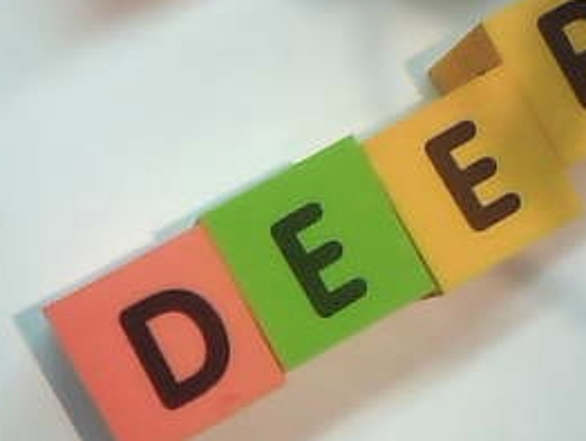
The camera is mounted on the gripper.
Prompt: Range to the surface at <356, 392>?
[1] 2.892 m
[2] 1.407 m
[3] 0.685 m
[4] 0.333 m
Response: [4] 0.333 m

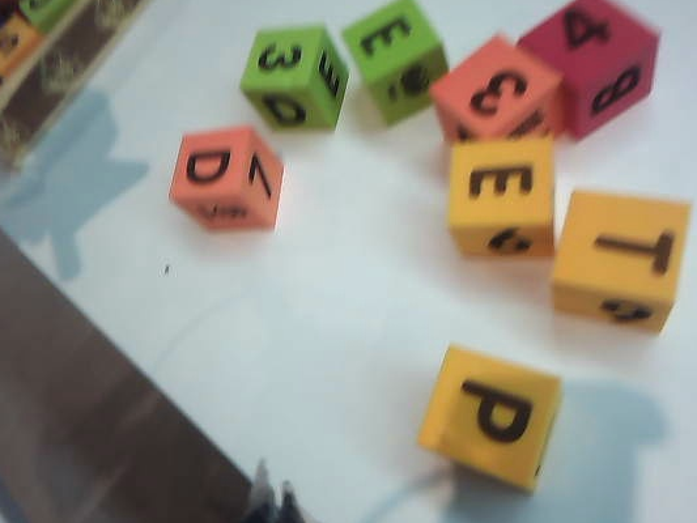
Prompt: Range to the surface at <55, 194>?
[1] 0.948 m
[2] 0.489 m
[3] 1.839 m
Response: [2] 0.489 m

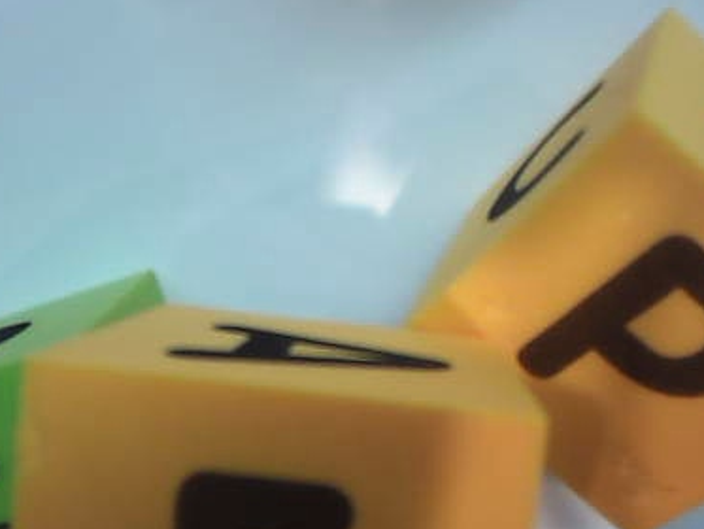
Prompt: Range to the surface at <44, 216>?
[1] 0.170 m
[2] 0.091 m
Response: [1] 0.170 m

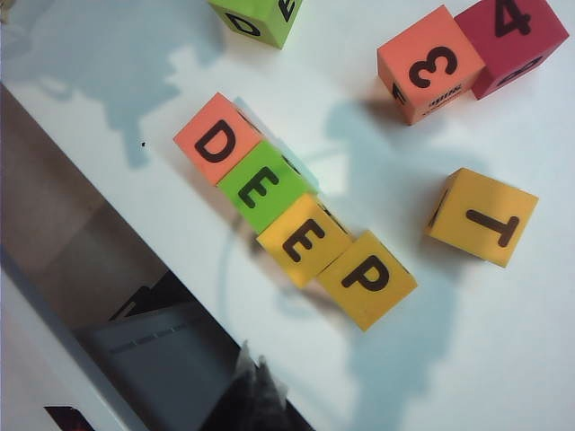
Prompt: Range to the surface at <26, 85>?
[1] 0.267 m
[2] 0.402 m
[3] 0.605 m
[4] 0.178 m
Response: [2] 0.402 m

